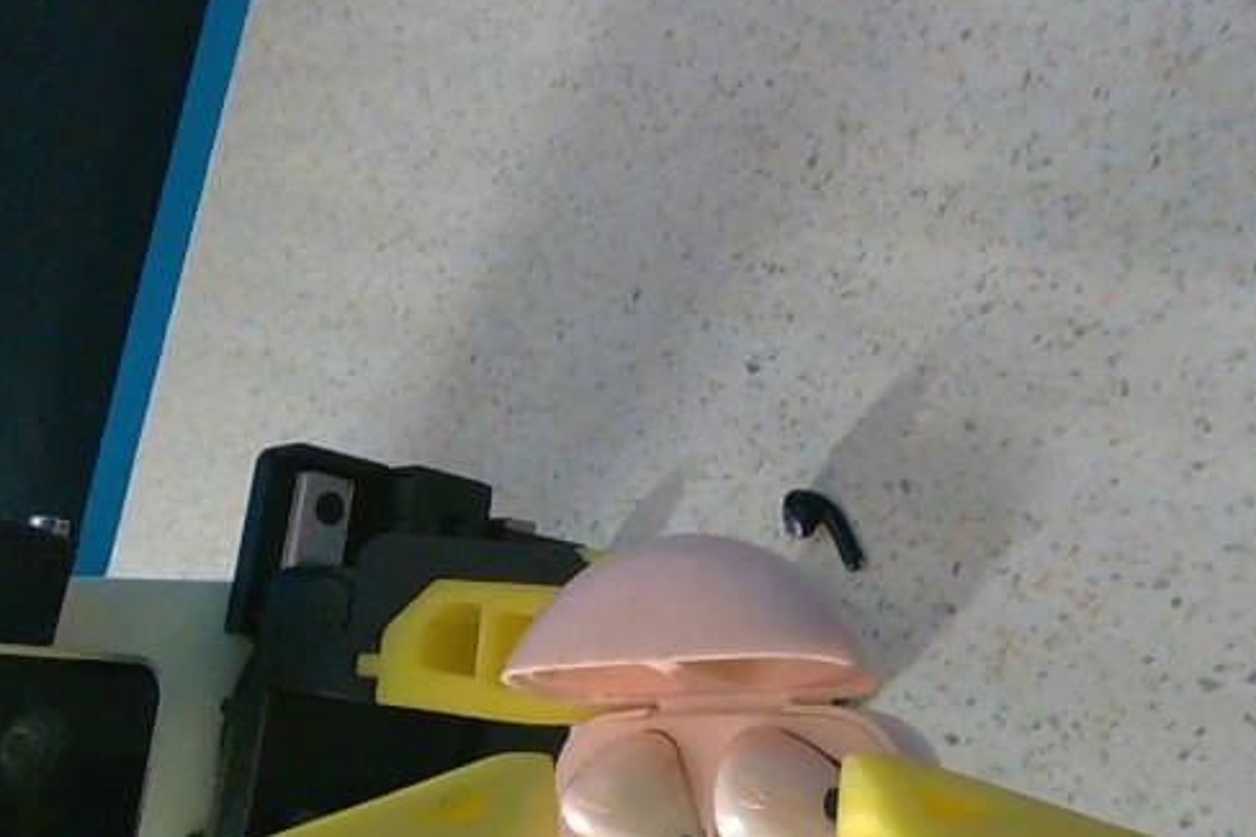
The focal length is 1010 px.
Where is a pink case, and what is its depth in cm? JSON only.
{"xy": [703, 637], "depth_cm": 10.7}
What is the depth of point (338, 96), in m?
0.55
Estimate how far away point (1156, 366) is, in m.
0.27
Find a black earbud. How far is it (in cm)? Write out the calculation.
Pixel: (806, 508)
Opposite edges: (783, 501), (860, 546)
Apparent size = sqrt((860 - 783)^2 + (546 - 501)^2) = 89 px
Actual size: about 2.8 cm
Distance = focal length * actual size / apparent size = 1010 * 2.8 / 89 = 31.8 cm
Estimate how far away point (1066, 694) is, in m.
0.27
